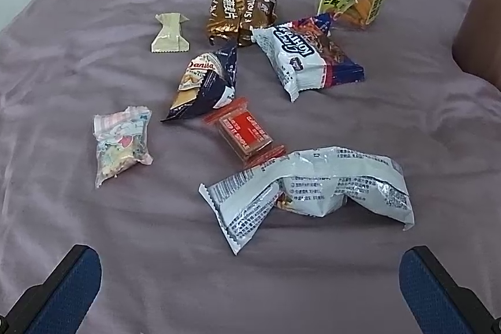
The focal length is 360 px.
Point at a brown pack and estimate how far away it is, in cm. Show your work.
Position in the image: (241, 15)
Endpoints: (208, 15), (274, 22)
Apparent size = √((274 − 208)² + (22 − 15)²) = 66 px
Real size ≈ 6.0 cm
Depth = focal length × real size ÷ apparent size = 360 × 6.0 ÷ 66 = 32.7 cm
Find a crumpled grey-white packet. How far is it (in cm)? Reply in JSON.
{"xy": [308, 190], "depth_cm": 16.9}
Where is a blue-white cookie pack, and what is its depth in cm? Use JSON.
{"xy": [303, 58], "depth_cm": 25.0}
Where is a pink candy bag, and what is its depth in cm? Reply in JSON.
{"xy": [123, 145], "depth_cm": 21.6}
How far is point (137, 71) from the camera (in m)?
0.275
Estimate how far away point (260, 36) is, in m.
0.282
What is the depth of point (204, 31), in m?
0.312
